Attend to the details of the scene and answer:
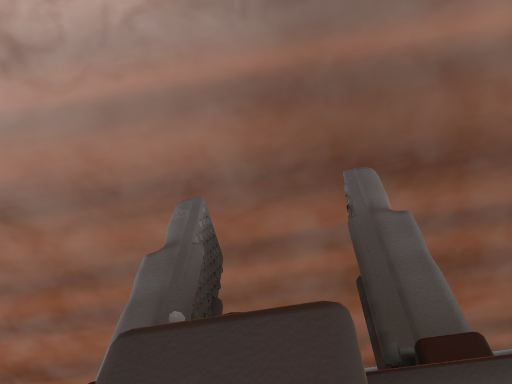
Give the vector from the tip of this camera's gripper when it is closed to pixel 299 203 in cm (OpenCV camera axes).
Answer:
(2.0, -0.1, 12.9)

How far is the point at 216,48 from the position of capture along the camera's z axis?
23.9cm

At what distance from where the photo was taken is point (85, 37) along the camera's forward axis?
23.7cm

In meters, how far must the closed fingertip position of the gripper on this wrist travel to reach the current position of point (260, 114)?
0.11

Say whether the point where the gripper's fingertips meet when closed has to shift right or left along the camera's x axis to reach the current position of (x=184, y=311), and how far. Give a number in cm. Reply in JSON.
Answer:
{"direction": "left", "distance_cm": 2.6}

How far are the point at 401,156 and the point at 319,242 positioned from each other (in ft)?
0.26

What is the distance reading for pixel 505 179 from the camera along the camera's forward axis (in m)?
0.28

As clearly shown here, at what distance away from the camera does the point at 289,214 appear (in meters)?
0.29

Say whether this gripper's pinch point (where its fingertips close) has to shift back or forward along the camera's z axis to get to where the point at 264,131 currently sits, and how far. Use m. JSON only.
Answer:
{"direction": "forward", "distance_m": 0.104}

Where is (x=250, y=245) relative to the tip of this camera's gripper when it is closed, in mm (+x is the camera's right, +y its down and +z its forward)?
(-12, 28, 147)

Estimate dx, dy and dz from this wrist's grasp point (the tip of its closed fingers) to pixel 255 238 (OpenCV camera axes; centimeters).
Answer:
(-0.9, 2.3, 14.4)

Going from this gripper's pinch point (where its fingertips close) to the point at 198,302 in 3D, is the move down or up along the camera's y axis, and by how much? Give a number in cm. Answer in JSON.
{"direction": "down", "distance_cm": 2.3}

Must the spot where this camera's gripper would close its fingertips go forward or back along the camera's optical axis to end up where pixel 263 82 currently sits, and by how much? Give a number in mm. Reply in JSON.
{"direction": "forward", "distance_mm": 90}

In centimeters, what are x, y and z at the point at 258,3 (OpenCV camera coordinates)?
(0.1, -9.6, 22.7)

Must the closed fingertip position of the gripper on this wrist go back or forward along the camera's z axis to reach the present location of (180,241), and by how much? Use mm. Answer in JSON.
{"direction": "back", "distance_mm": 26}

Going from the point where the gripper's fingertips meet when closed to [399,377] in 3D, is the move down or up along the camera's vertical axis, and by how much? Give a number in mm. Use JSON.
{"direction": "down", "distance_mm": 19}

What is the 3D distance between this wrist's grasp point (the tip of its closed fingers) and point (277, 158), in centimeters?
11.7

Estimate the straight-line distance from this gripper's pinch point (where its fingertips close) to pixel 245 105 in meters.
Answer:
0.11

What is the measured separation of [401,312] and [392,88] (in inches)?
7.21

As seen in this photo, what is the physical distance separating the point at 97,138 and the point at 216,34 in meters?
0.10
